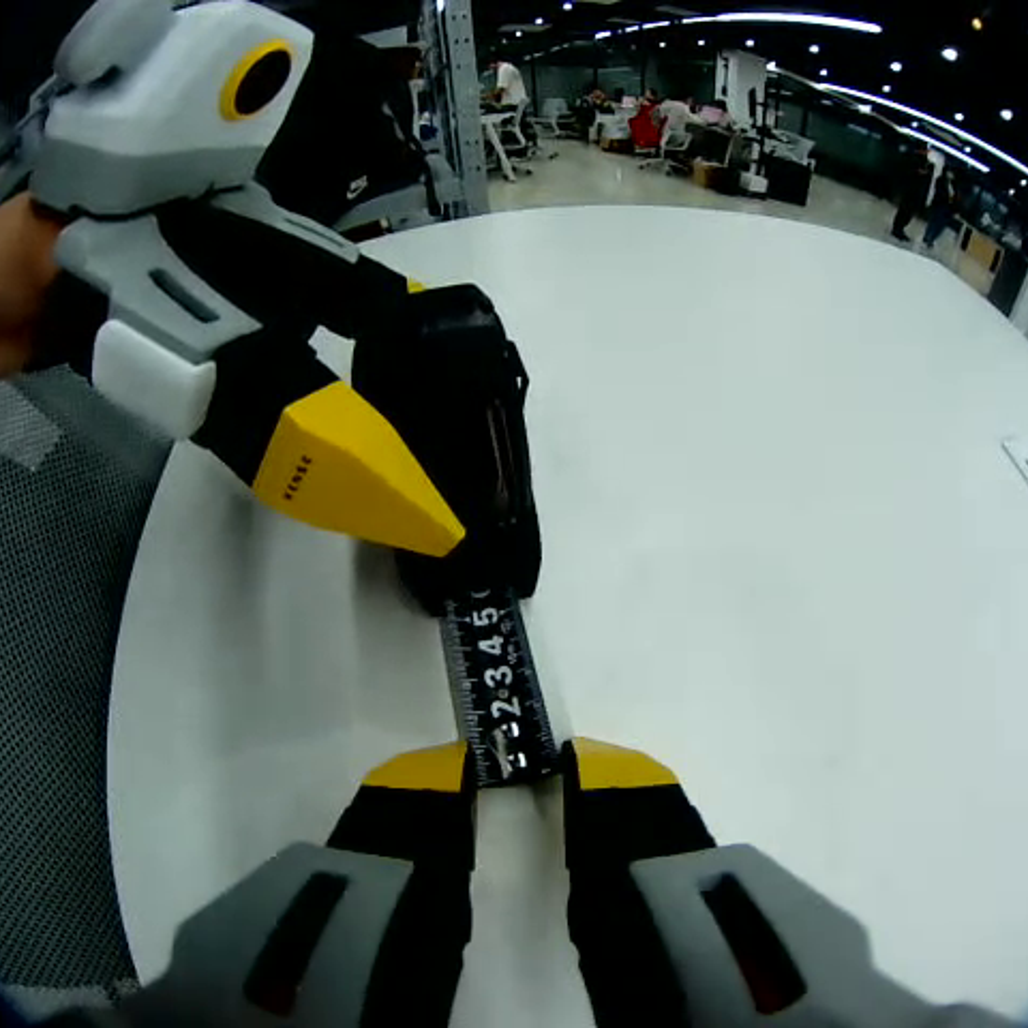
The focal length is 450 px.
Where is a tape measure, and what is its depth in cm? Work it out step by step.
Location: (495, 684)
Edges: (455, 699), (536, 677)
Apparent span = √((536 − 455)² + (699 − 677)²) = 84 px
Actual span ≈ 2.4 cm
Depth = focal length × actual span ÷ apparent span = 450 × 2.4 ÷ 84 = 12.9 cm
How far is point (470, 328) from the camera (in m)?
0.107
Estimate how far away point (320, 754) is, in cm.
12.5
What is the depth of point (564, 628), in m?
0.148
